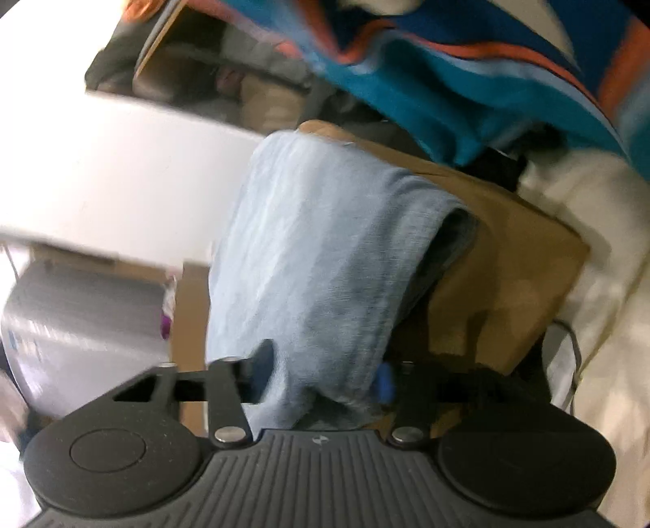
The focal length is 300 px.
<question>So how far away from us is the point at (84, 368) in this picture? Tell me briefly.</question>
<answer>I'd estimate 57.8 cm.</answer>
<question>Could you figure out which of the point at (68, 332) and the point at (100, 160) is farther away? Tell me briefly.</question>
<answer>Looks like the point at (68, 332).</answer>
<question>Of the point at (376, 321) and the point at (223, 57), which lies nearer to the camera? Tell me briefly.</question>
<answer>The point at (376, 321) is closer.</answer>
<question>Can you tell me which is farther away, the point at (245, 507) or the point at (169, 374)? Tell me briefly.</question>
<answer>The point at (169, 374) is farther.</answer>
<question>How far is the point at (376, 321) to the point at (223, 57)? Tell me briefly.</question>
<answer>I'd say 51.7 cm.</answer>
